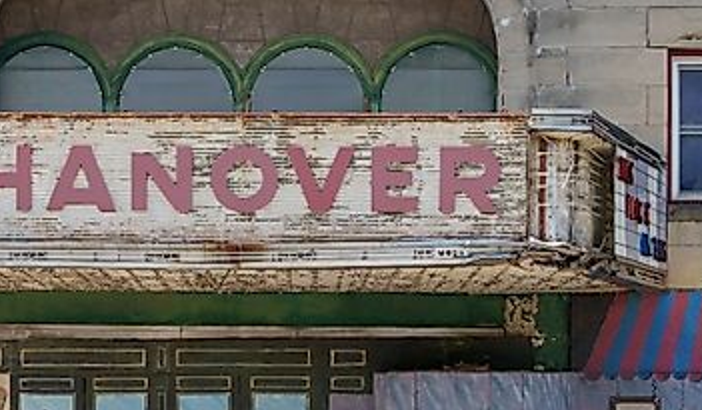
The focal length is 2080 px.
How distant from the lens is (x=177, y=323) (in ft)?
70.2

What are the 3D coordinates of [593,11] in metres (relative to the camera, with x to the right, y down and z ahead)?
(2.50, -2.01, 21.63)

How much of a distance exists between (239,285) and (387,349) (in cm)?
211

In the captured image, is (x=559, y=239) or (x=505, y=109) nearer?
(x=559, y=239)

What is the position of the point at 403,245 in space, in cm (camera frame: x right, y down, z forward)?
(45, 34, 1795)

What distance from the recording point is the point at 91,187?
1796 centimetres

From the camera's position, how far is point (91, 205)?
17968mm

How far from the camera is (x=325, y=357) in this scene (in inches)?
851

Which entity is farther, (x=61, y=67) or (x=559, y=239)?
(x=61, y=67)

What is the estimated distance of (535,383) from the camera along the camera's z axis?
20.7m

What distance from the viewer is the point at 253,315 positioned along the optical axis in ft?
70.4

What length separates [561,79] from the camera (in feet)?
70.9

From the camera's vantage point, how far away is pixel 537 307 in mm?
21477

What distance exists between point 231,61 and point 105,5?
60.0 inches

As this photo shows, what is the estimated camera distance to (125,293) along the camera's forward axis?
69.9 ft

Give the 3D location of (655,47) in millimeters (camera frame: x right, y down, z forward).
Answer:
(3138, -1635, 21638)

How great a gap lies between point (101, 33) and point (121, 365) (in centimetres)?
373

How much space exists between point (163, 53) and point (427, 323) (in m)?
4.21

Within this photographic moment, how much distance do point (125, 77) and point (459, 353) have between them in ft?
15.5

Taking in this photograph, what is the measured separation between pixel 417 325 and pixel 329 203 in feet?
12.6

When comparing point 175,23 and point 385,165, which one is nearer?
point 385,165
